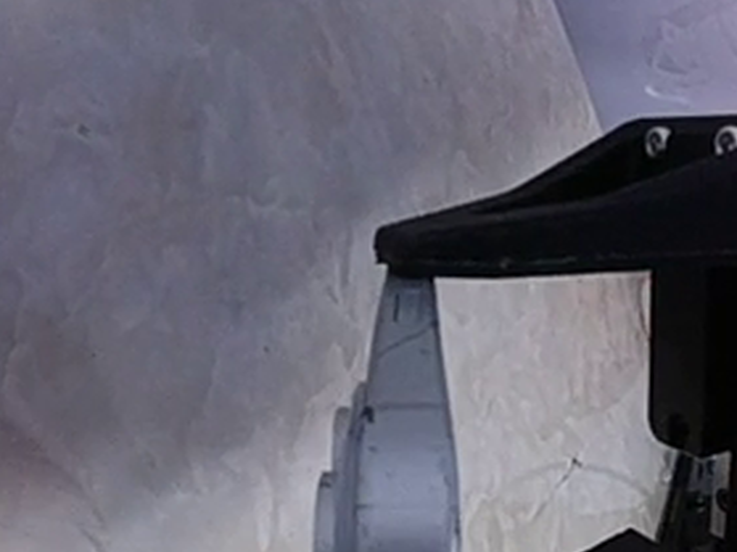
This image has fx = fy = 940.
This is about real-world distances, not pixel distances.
From pixel <548, 262> to pixel <426, 6> it is 11.1 in.
From pixel <537, 495> to pixel <252, 254> it is 7.3 in.
From pixel <1, 471> to pixel <659, 532> it is 16.9 in.
The distance between the lens and pixel <666, 194> is 5.2 in.
When pixel <252, 254> and pixel <537, 495> are compared by distance to the camera, the closer is pixel <252, 254>.
The z-distance from the camera to pixel <548, 262> is 5.4 in.
Looking through the camera, pixel <1, 471> is about 6.6 in away.
